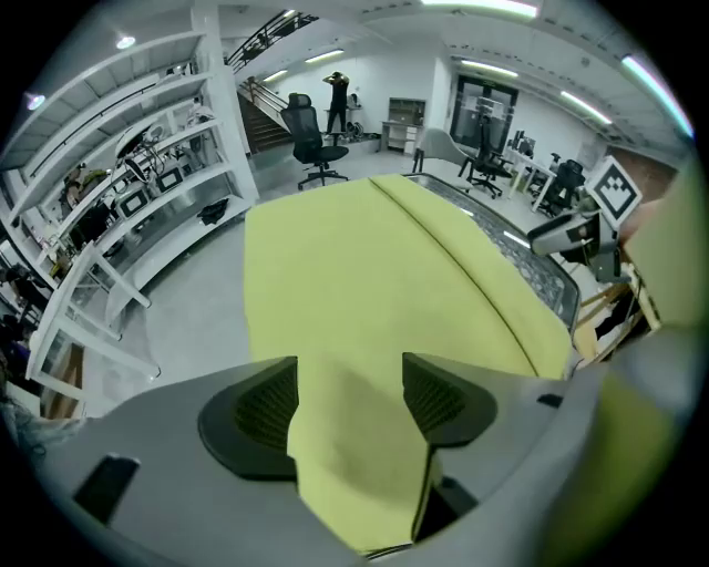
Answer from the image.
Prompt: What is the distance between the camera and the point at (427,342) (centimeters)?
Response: 17.9 cm.

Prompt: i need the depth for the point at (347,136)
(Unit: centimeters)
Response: 298.5 cm.

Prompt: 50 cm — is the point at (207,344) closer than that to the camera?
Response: Nope.

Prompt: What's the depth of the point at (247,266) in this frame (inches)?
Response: 10.0 in.

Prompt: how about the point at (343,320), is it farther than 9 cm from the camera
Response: Yep.

